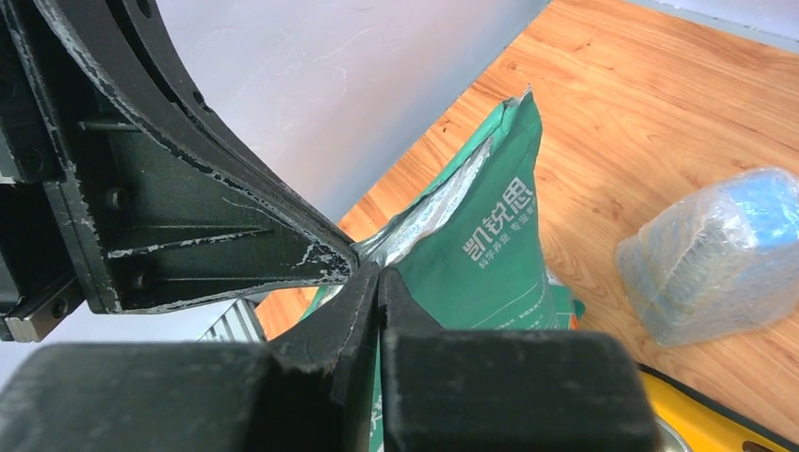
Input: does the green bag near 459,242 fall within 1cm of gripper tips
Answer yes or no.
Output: No.
